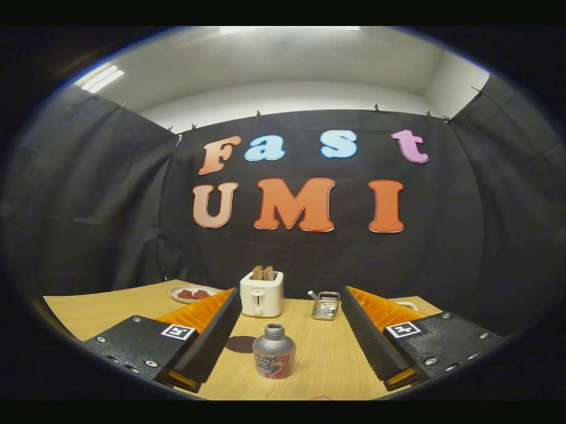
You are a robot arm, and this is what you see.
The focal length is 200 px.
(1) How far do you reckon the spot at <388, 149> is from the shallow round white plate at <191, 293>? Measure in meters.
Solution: 1.237 m
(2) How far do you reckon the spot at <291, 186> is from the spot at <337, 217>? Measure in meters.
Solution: 0.279 m
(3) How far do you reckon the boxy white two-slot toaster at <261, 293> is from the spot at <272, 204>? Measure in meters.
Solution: 0.536 m
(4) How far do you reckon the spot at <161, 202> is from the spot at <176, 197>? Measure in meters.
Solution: 0.128 m
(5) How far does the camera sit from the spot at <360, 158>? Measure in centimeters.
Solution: 91.7 cm
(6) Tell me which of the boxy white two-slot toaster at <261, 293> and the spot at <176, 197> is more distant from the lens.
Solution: the spot at <176, 197>
